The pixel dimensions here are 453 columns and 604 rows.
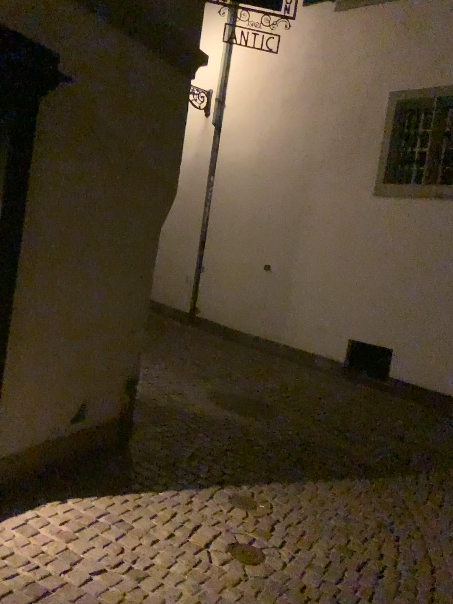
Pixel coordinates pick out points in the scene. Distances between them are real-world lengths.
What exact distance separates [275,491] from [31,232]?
231 cm

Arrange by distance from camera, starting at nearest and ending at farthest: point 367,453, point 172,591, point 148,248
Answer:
point 172,591 → point 148,248 → point 367,453

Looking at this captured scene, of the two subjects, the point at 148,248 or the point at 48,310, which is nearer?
the point at 48,310

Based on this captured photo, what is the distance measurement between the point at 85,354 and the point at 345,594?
2.08m

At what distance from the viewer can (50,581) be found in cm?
260

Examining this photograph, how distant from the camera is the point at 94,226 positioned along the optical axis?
368 centimetres

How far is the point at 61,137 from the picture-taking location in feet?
10.8

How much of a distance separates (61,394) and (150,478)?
0.80 metres

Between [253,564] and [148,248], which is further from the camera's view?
[148,248]

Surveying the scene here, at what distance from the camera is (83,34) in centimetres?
326

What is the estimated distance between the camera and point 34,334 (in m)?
3.38

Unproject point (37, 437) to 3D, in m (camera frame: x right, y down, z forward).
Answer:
(-1.15, 0.82, 3.53)

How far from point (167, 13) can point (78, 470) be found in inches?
122

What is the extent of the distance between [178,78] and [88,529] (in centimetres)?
306

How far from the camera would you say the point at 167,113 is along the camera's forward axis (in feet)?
13.6

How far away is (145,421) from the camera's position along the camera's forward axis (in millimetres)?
4796

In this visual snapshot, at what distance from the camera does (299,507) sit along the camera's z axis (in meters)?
3.78

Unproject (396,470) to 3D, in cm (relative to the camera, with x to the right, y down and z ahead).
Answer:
(137, 135, 474)

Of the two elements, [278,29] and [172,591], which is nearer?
[172,591]

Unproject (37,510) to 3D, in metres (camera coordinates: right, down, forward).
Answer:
(-1.02, 1.12, 3.15)

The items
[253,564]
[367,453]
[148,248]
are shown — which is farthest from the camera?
[367,453]

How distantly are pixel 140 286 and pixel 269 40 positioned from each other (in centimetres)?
217

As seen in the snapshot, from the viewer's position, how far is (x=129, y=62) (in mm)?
3669
